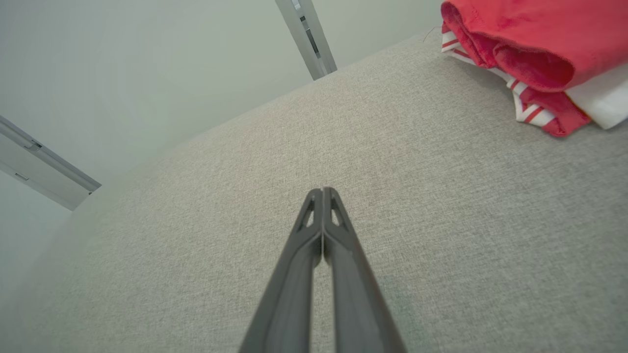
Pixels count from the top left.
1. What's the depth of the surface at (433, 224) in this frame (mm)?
158 millimetres.
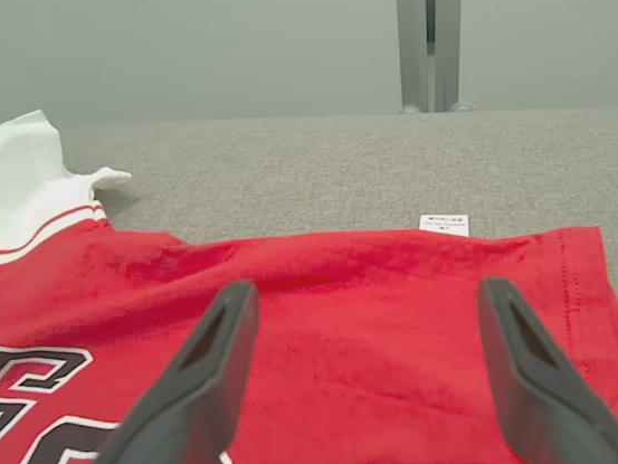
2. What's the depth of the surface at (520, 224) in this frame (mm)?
287 millimetres.
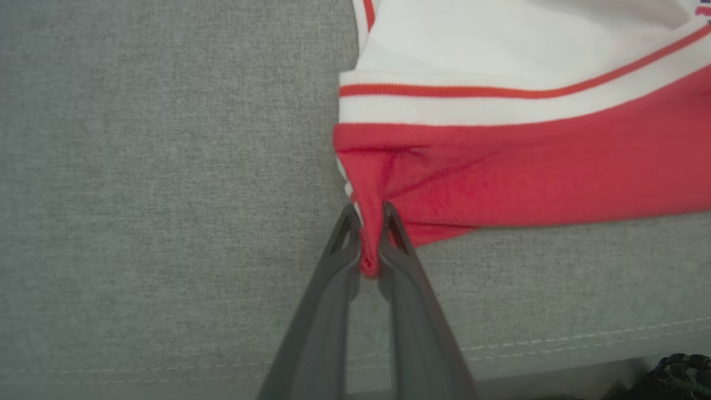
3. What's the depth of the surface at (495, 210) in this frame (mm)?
114 millimetres.
